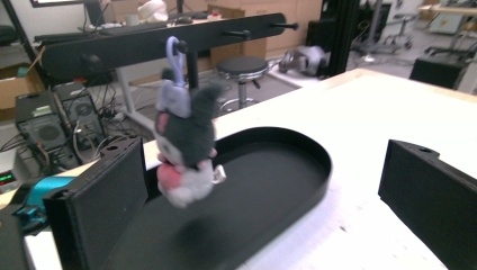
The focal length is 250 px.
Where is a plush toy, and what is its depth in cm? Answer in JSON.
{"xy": [188, 177], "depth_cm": 21.7}
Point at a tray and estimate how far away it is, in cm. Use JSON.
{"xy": [206, 236], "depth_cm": 25.8}
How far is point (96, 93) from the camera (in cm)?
227.4
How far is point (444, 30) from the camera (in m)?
3.929
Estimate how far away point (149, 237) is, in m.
0.257
